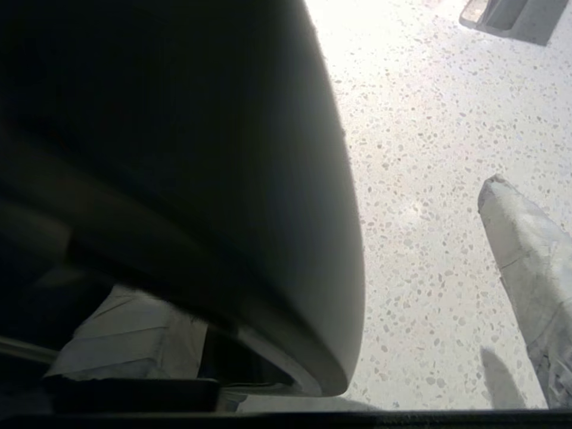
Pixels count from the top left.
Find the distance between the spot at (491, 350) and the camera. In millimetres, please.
197 millimetres.
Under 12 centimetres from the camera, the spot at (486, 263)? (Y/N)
N.
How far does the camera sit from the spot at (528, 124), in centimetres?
26.5 centimetres.
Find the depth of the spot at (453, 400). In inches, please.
7.4 inches.
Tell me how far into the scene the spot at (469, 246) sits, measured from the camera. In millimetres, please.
226 millimetres.
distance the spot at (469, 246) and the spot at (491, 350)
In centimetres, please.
6.0 centimetres.
